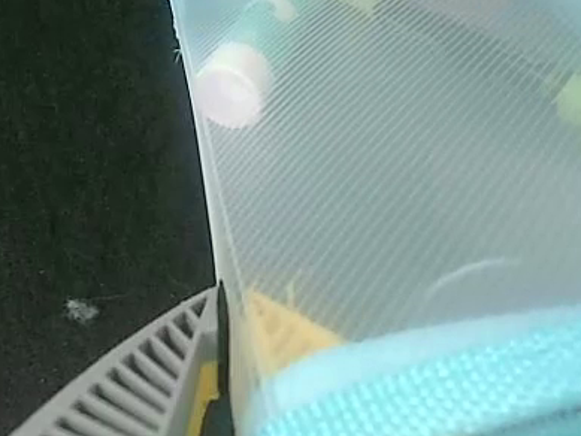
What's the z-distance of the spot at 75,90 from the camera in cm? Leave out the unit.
33.8

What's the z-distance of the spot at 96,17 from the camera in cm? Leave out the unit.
33.9

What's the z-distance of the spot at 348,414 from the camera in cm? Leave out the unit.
8.9

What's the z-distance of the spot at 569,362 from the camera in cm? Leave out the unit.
9.1

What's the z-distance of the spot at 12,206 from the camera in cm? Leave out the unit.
33.6

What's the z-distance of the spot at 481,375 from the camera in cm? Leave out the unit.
9.1

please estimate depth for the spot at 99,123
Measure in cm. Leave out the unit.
33.6

